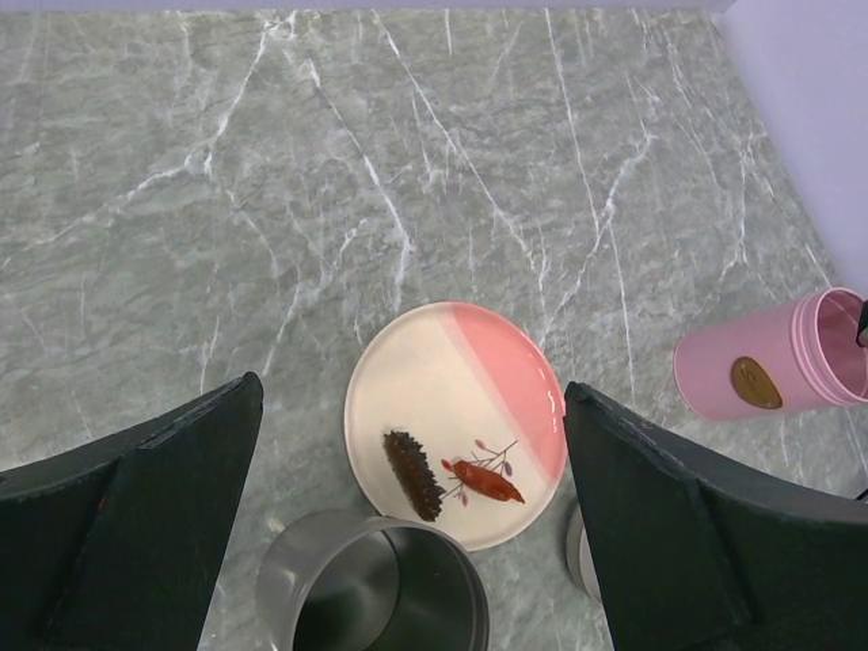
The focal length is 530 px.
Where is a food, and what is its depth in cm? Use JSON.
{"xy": [408, 460], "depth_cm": 41.1}
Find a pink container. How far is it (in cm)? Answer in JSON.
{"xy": [784, 358], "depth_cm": 46.6}
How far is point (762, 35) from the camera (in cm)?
80.2
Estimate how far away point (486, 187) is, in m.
0.548
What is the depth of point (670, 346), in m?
0.588
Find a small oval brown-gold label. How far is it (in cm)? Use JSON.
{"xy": [754, 387], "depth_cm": 49.8}
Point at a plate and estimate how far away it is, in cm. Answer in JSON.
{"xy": [450, 373], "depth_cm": 46.7}
